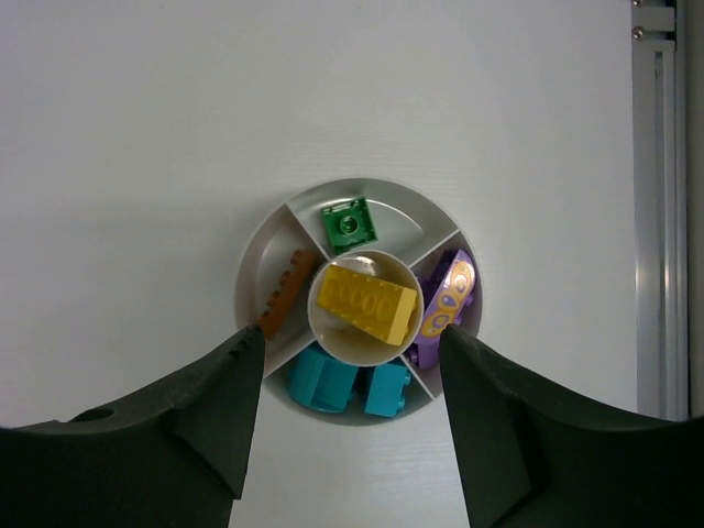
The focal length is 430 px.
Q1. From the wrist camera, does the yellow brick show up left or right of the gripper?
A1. right

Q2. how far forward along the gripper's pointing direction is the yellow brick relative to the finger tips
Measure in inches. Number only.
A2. 2.4

